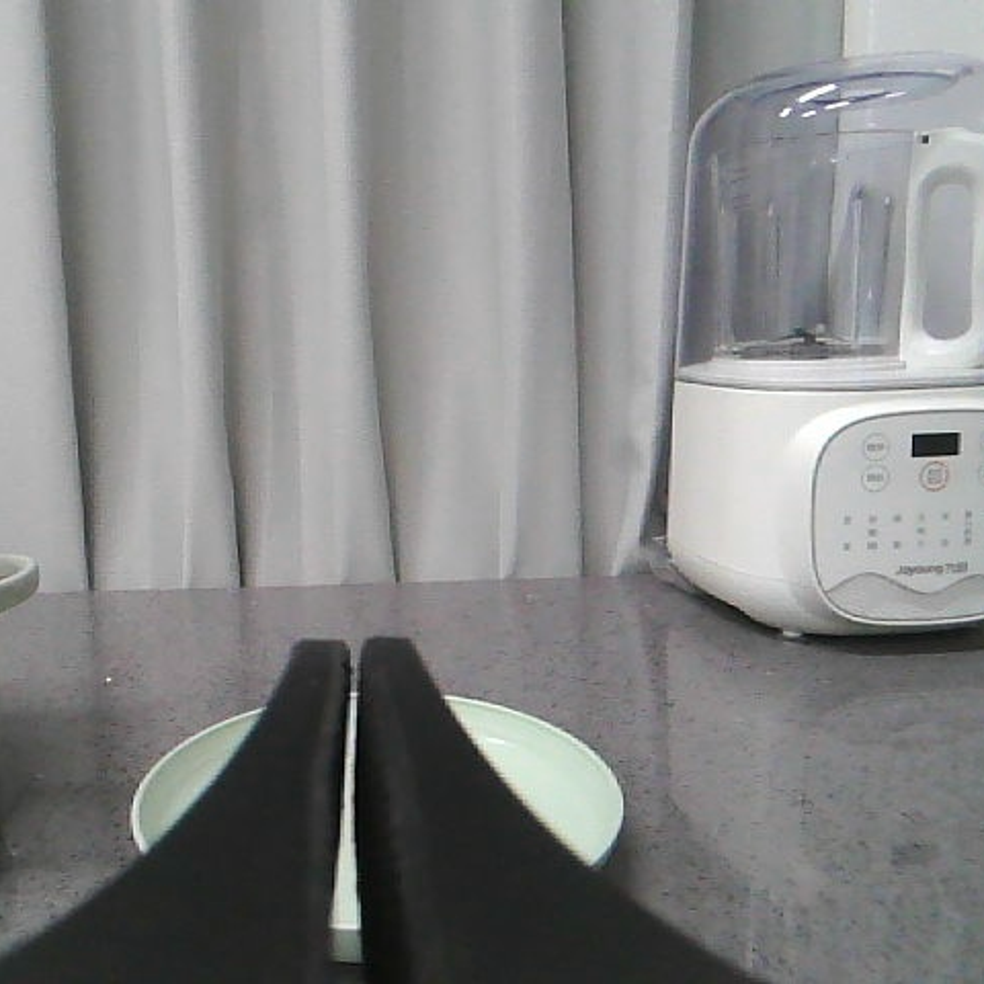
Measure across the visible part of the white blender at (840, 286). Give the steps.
Real size ≈ 35.7 cm
Edge pixels: (840, 62), (840, 632)
Apparent size = 632 - 62 = 570 px
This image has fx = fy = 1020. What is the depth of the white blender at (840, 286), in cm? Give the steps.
Distance from the camera = focal length × real size / apparent size = 1020 × 35.7 / 570 = 63.9 cm
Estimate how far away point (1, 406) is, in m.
0.813
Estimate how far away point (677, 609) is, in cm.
74.7
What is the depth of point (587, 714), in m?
0.563
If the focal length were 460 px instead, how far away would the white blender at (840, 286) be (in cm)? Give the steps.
Distance from the camera = focal length × real size / apparent size = 460 × 35.7 / 570 = 28.8 cm
